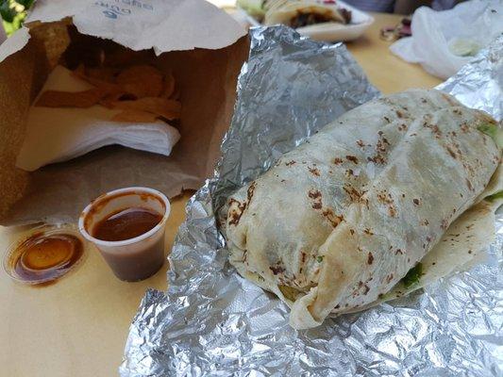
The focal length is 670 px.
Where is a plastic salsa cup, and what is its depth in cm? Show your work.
Location: (134, 248)
Edge pixels: (116, 189), (142, 279)
Size in the image = √((142 - 116)² + (279 - 189)²) = 94 px
Actual size ≈ 6.1 cm
Distance = focal length · actual size / size in the image = 670 · 6.1 / 94 = 43.5 cm
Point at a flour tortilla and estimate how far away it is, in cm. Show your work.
Location: (363, 204)
Edge pixels: (244, 276), (494, 122)
Size in the image = √((494 - 244)² + (276 - 122)²) = 294 px
Actual size ≈ 18.5 cm
Distance = focal length · actual size / size in the image = 670 · 18.5 / 294 = 42.2 cm
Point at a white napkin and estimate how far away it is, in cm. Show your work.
Location: (84, 128)
Edge pixels: (27, 126), (178, 134)
Size in the image = √((178 - 27)² + (134 - 126)²) = 151 px
Actual size ≈ 12.1 cm
Distance = focal length · actual size / size in the image = 670 · 12.1 / 151 = 53.7 cm
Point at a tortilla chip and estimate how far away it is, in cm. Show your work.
Location: (71, 98)
Edge pixels: (37, 101), (106, 93)
Size in the image = √((106 - 37)² + (101 - 93)²) = 69 px
Actual size ≈ 5.7 cm
Distance = focal length · actual size / size in the image = 670 · 5.7 / 69 = 55.3 cm
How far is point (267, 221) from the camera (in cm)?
40.8
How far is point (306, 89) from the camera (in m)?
0.54
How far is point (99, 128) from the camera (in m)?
0.53
